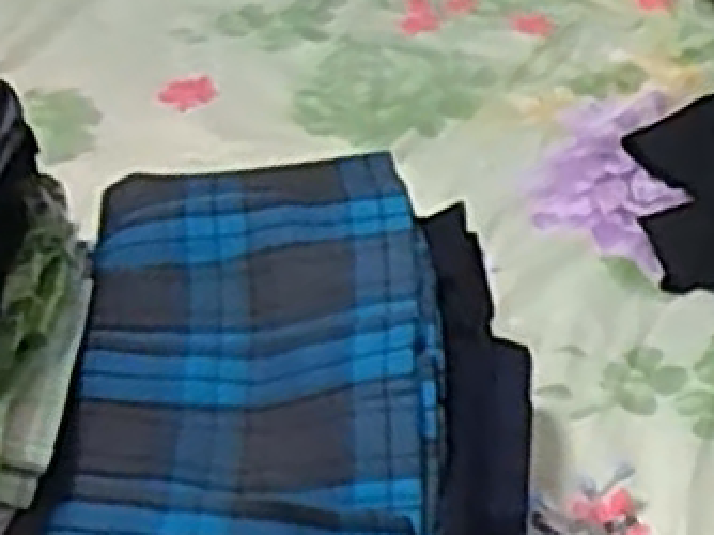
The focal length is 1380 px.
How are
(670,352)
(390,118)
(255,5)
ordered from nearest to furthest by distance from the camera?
(670,352) → (390,118) → (255,5)

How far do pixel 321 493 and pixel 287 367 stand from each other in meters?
0.079

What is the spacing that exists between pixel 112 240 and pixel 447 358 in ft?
0.669

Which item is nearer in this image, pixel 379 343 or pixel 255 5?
pixel 379 343

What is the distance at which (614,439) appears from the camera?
830 mm

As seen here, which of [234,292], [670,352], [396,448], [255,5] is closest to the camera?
[396,448]

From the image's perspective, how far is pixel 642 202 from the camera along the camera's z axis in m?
1.007

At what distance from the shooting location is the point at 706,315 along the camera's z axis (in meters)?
0.911

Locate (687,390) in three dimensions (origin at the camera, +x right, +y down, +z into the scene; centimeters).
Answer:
(20.1, 7.6, 86.1)

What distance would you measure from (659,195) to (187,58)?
1.431ft

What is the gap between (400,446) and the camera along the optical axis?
0.669m

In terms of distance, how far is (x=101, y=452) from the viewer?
0.686 m

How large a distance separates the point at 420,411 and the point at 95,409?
167 millimetres

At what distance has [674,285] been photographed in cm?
93.5

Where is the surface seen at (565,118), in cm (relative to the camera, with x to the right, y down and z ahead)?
(15.9, -11.3, 109.2)

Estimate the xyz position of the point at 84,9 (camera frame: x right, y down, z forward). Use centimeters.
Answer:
(-25.4, -23.9, 129.1)

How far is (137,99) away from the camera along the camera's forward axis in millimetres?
1155

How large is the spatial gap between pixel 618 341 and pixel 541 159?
7.81 inches

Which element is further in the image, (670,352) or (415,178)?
(415,178)

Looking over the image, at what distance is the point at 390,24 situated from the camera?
121.8 cm

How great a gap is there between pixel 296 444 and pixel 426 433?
66mm

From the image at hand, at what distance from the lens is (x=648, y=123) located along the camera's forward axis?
1.071 meters
